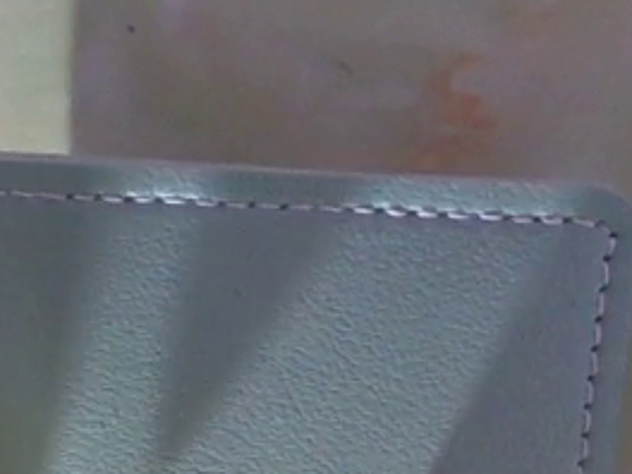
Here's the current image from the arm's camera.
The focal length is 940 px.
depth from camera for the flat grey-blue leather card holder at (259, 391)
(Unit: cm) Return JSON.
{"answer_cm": 9.2}
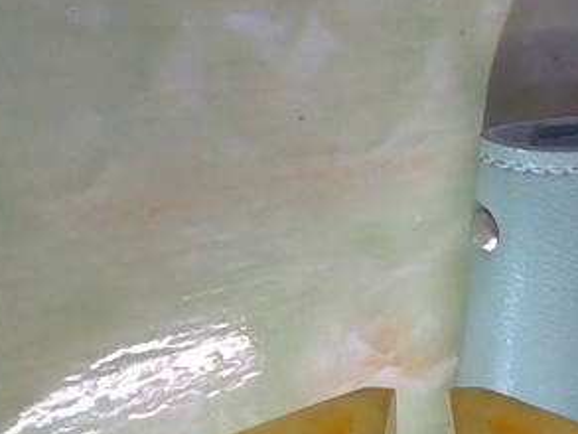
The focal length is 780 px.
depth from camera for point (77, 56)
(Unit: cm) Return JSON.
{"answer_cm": 9.0}
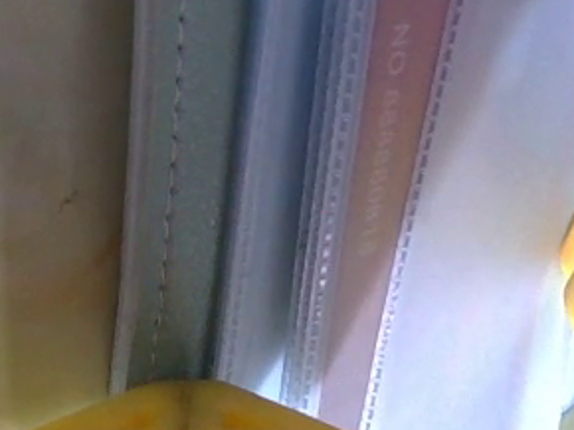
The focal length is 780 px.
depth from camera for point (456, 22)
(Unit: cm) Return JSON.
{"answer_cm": 8.7}
